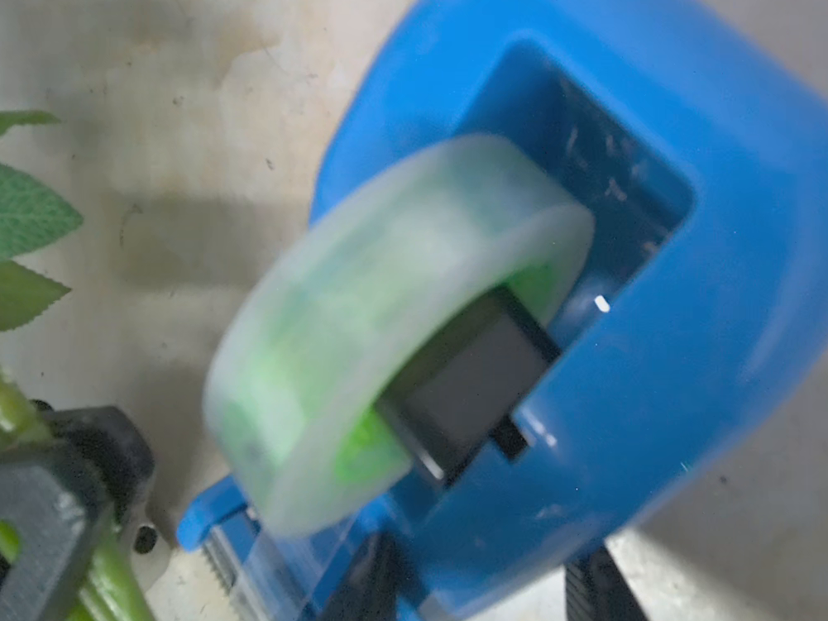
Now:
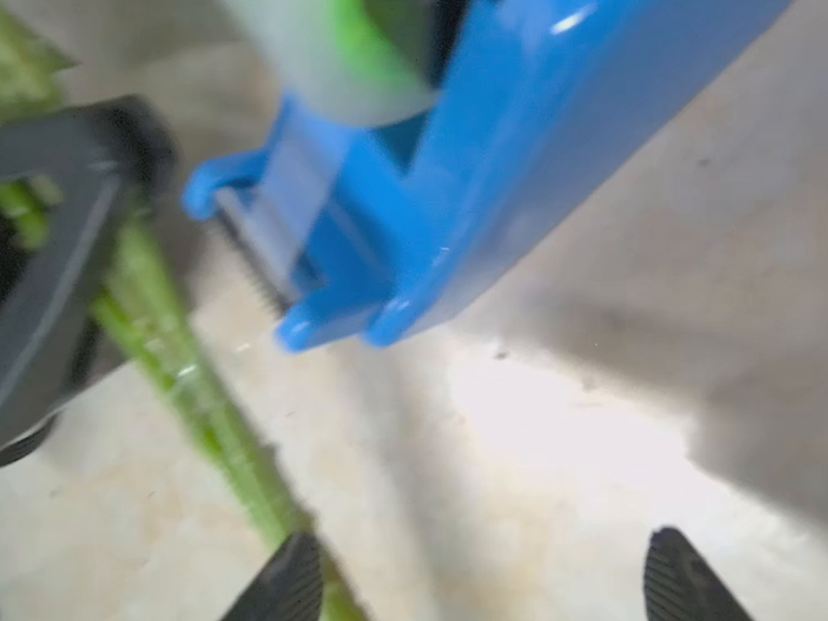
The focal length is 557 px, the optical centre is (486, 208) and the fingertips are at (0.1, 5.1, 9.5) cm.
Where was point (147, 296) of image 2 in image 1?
out of view
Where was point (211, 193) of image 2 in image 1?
[205, 533]
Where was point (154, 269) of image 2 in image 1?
[121, 591]
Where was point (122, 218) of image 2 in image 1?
[92, 550]
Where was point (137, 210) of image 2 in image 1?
[111, 529]
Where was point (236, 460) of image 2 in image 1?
out of view
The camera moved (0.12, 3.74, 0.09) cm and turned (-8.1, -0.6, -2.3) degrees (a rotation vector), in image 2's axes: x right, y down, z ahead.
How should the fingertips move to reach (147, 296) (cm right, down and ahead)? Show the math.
Same point in image 1: out of view, so can't triangulate
Estimated depth ≈ 11.6 cm
Right of the camera = (x − centre x) × depth ÷ focal length = (147 − 486) × 11.6 ÷ 557 = -7.1 cm
Down from the camera = (y − centre y) × depth ÷ focal length = (296 − 208) × 11.6 ÷ 557 = 1.8 cm
From the fingertips = (right, down, depth) − fingertips = (-7.1, 1.8, 11.6) − (0.1, 5.1, 9.5) = (-7.2, -3.3, 2.1) cm
Is that point where the fingertips would close? no
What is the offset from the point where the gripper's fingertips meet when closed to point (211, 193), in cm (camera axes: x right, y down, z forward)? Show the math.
Same point in image 1: (205, 533)
Lens distortion: small, but non-square pixels can throw off triangulation
Estimated depth ≈ 9.9 cm
Right of the camera = (x − centre x) × depth ÷ focal length = (211 − 486) × 9.9 ÷ 557 = -4.9 cm
Down from the camera = (y − centre y) × depth ÷ focal length = (193 − 208) × 9.9 ÷ 557 = -0.3 cm
From the fingertips = (right, down, depth) − fingertips = (-4.9, -0.3, 9.9) − (0.1, 5.1, 9.5) = (-5.0, -5.4, 0.4) cm
Is that point where the fingertips would close? no
